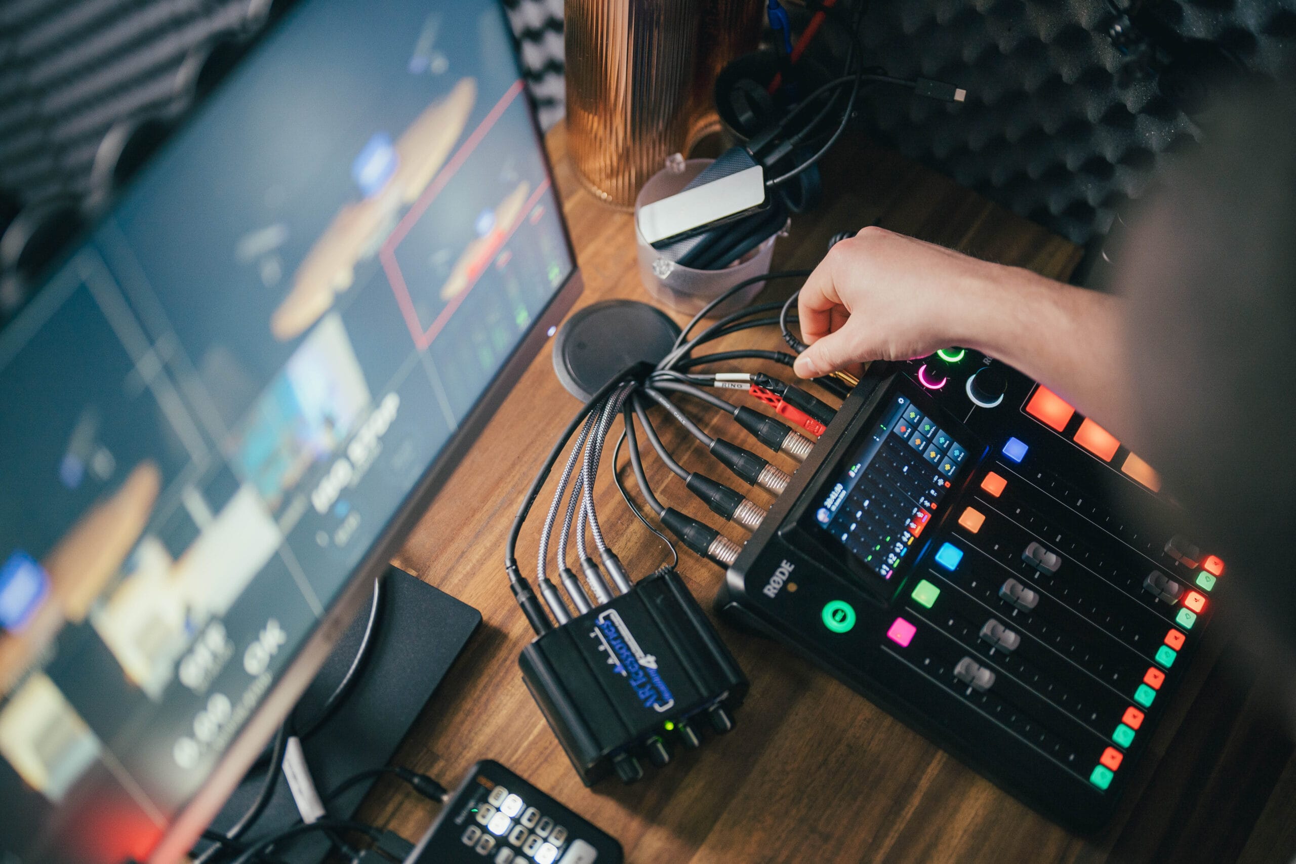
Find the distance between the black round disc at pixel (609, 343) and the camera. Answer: I'd estimate 76.4 centimetres.
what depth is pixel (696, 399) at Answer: It's 74.1 centimetres away.
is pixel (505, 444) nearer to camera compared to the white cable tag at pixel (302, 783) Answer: no
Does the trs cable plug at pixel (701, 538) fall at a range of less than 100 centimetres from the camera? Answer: yes
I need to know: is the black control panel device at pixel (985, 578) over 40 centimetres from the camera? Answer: yes
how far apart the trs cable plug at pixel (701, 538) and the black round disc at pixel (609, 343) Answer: Best guess: 16.3 centimetres.
